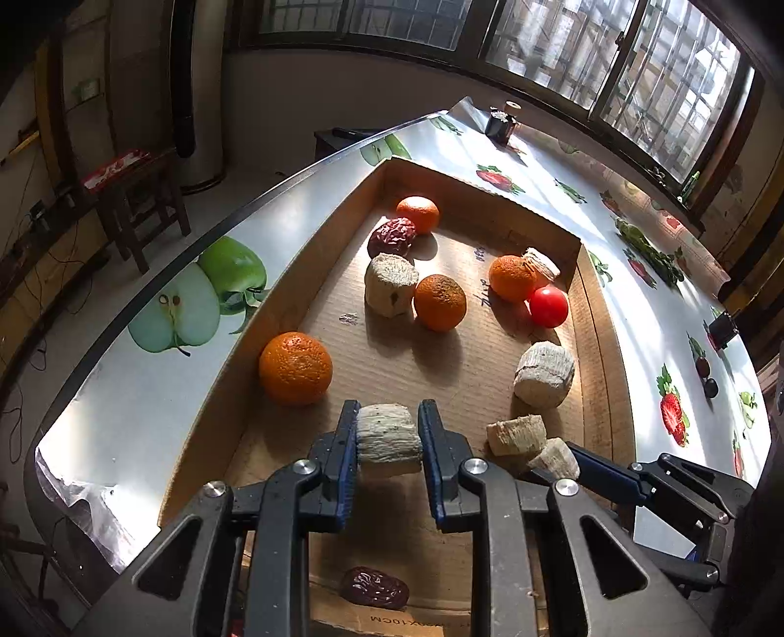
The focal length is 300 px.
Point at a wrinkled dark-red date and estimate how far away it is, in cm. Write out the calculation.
Pixel: (391, 235)
Endpoints: (368, 239), (415, 236)
Size in pixels = √((415 - 368)² + (239 - 236)²) = 47 px
Real size ≈ 3.1 cm
Depth = focal length × real size / size in pixels = 300 × 3.1 / 47 = 19.8 cm
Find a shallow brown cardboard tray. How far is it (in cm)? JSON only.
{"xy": [596, 314], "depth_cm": 19.6}
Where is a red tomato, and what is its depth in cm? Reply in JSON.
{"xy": [548, 306], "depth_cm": 18.6}
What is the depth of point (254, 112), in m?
1.26
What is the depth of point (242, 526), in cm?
6.2
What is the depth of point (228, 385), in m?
0.10
